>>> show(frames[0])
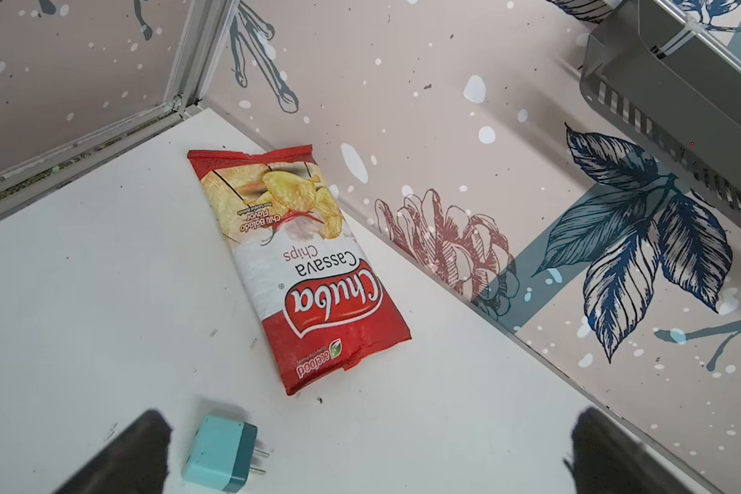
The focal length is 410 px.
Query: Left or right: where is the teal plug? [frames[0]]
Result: left
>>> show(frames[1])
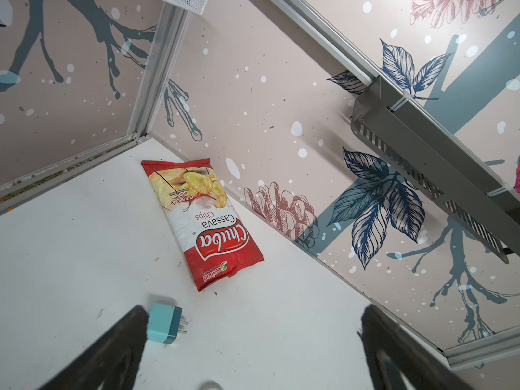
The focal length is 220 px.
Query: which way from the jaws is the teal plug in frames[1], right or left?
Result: left
